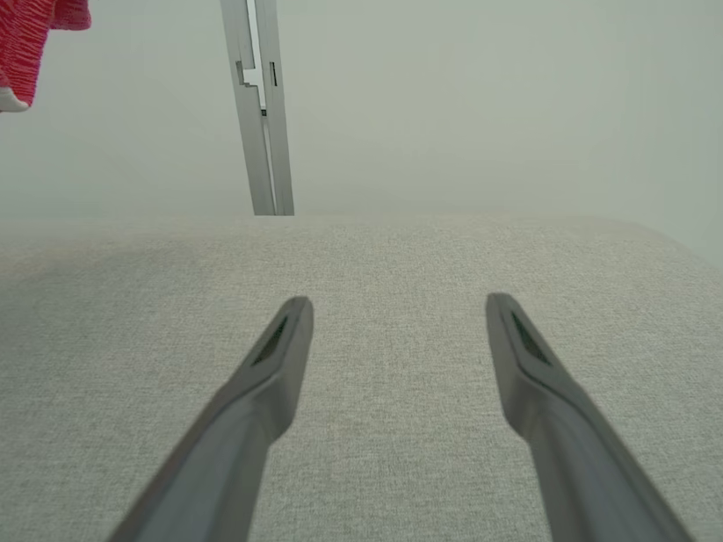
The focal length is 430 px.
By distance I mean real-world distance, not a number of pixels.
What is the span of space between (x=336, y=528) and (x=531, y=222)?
0.39 meters

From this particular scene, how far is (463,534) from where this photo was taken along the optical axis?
0.19m

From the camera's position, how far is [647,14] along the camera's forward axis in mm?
637

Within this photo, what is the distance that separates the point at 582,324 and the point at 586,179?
55.8 cm

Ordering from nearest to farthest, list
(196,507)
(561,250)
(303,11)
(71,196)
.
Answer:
(196,507)
(561,250)
(303,11)
(71,196)

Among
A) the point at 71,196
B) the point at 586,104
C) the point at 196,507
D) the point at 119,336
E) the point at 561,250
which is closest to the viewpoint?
the point at 196,507

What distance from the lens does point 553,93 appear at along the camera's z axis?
69.9 centimetres

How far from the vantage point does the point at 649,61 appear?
669 millimetres

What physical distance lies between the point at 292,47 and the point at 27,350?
56.9 centimetres

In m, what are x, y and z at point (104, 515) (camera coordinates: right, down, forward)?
(-0.117, 0.112, 0.200)

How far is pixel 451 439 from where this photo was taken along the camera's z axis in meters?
0.23

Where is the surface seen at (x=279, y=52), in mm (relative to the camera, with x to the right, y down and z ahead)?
(-126, -342, 684)

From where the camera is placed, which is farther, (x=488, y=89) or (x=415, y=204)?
(x=415, y=204)

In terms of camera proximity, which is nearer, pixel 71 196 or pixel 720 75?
pixel 720 75

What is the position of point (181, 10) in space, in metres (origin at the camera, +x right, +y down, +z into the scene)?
(-0.269, -0.390, 0.657)

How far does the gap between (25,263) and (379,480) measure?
14.50 inches

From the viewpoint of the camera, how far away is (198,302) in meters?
0.33

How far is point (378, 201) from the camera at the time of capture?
0.80 m

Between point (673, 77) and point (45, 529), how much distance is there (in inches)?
36.32

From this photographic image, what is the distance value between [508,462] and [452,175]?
2.039 feet

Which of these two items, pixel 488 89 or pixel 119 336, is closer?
pixel 119 336

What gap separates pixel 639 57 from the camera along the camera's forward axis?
66.8 cm

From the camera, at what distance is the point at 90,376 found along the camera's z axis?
0.879 feet
